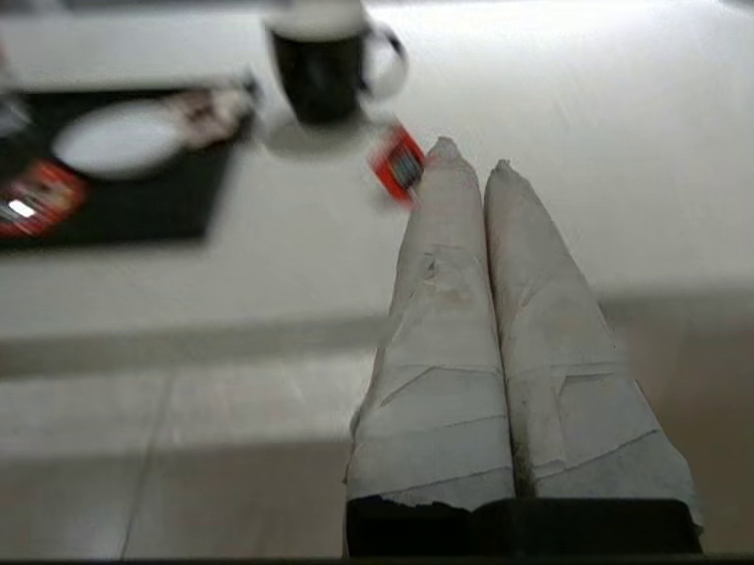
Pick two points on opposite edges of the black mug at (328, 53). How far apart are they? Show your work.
Physical size ≈ 9.8 cm
Endpoints: (285, 94), (367, 17)
Size in pixels = √((367 - 285)² + (94 - 17)²) = 112 px
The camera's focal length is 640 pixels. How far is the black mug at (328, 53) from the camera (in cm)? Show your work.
Depth = focal length × physical size / size in pixels = 640 × 9.8 / 112 = 56.0 cm
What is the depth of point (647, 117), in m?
0.587
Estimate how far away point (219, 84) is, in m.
0.624
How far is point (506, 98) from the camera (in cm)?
61.7
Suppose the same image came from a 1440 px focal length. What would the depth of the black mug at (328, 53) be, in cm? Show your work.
Depth = focal length × physical size / size in pixels = 1440 × 9.8 / 112 = 126.0 cm
